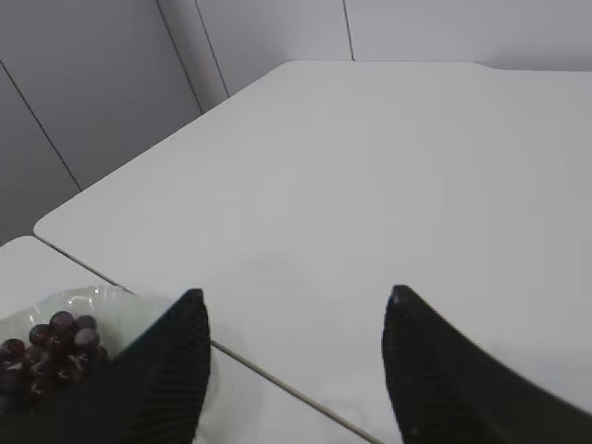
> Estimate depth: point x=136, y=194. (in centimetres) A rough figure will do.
65 centimetres
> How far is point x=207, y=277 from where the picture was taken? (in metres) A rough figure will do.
0.46 metres
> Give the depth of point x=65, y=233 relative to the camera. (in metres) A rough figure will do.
0.61 metres
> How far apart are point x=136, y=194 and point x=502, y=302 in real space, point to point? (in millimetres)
499 millimetres
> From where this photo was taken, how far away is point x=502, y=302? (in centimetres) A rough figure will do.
35 centimetres
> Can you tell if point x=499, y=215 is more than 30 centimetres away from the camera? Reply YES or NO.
YES
